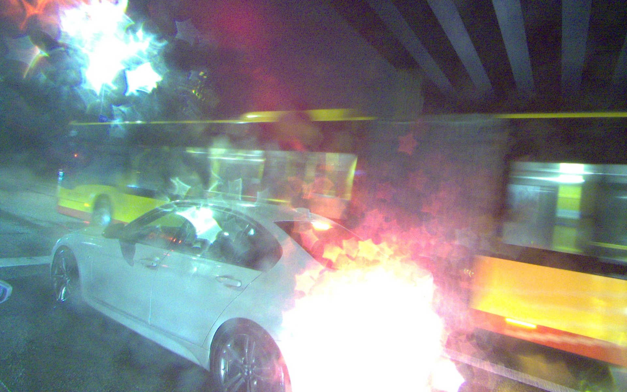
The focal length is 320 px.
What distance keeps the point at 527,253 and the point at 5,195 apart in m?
19.3

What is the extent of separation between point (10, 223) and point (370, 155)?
923 cm

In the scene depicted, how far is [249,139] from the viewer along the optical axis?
19.0 feet

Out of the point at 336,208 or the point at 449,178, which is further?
the point at 336,208

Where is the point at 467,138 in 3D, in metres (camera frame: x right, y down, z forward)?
(1.95, -0.81, 4.13)

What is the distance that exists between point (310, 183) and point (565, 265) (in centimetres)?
536

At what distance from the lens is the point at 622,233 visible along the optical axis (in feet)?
11.0

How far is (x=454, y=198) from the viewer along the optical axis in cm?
412

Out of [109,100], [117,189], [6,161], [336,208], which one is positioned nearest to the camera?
[336,208]

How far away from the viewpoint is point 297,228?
2776mm

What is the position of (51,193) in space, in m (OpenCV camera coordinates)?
(-14.67, -0.61, 17.96)

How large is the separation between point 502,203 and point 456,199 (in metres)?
0.51

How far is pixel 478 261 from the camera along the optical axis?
12.8 ft

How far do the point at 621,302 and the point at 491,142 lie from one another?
6.75 ft

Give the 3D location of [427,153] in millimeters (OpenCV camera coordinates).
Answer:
(1519, -672, 4347)

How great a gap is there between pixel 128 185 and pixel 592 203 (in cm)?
897

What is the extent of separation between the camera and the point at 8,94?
51615mm

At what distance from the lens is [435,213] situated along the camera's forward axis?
4184 millimetres

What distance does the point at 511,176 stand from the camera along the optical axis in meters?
3.79

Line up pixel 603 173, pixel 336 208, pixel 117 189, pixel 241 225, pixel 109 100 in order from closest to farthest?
pixel 241 225 < pixel 603 173 < pixel 336 208 < pixel 117 189 < pixel 109 100

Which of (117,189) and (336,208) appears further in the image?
(117,189)

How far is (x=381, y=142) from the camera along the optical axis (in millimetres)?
4593

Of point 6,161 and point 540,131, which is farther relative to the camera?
point 6,161
